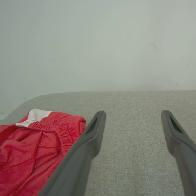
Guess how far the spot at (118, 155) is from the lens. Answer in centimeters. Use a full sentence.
The spot at (118, 155) appears at a camera distance of 21.0 cm.
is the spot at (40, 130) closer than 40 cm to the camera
Yes
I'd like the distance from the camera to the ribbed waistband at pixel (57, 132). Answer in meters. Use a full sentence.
The range from the camera to the ribbed waistband at pixel (57, 132) is 0.231 m.
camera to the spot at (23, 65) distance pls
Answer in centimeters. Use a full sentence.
The range from the camera to the spot at (23, 65) is 68.3 cm.
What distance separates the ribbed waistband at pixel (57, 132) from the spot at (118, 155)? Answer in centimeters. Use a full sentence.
The estimated distance from the spot at (118, 155) to the ribbed waistband at pixel (57, 132) is 9.8 cm.
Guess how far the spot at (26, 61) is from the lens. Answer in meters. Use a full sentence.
The range from the camera to the spot at (26, 61) is 0.670 m.
